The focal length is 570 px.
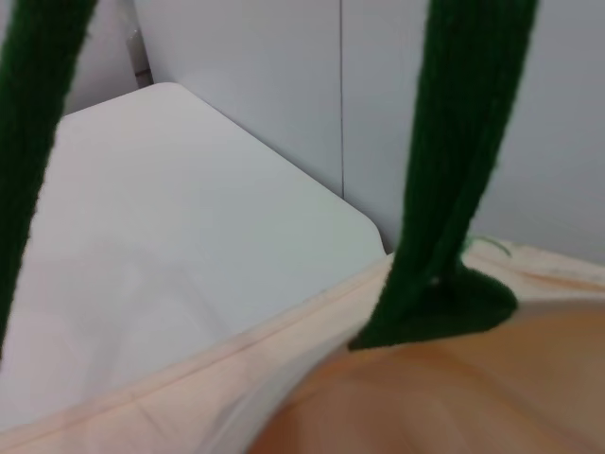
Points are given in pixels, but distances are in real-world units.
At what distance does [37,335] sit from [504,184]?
0.336 metres

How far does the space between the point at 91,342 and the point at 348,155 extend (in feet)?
0.813

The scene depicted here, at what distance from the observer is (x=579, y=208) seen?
1.056ft

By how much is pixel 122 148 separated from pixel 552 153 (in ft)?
1.436

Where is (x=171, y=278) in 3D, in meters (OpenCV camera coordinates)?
(-0.108, 0.039, 0.449)

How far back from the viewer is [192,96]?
26.85 inches

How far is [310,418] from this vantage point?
1.117ft

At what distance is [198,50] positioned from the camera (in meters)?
0.629

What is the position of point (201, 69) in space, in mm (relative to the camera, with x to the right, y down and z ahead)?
(-120, -178, 643)

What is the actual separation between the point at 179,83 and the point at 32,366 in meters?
0.422

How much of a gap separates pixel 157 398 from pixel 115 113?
1.331ft

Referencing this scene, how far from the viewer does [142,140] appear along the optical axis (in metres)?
0.613

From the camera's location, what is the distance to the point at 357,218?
49.2cm

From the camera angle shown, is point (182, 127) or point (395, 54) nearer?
point (395, 54)

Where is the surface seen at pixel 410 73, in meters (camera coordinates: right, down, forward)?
(0.068, -0.104, 0.385)

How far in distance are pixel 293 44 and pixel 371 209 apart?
15.3 centimetres

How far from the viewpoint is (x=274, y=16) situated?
0.484m

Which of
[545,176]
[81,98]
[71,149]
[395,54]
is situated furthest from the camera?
[81,98]

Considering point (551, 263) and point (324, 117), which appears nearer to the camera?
point (551, 263)

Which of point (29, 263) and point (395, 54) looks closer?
point (395, 54)

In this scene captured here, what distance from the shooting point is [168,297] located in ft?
1.422

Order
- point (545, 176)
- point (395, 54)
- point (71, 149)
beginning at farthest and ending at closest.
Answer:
1. point (71, 149)
2. point (395, 54)
3. point (545, 176)

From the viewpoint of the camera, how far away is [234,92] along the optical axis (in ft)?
1.977
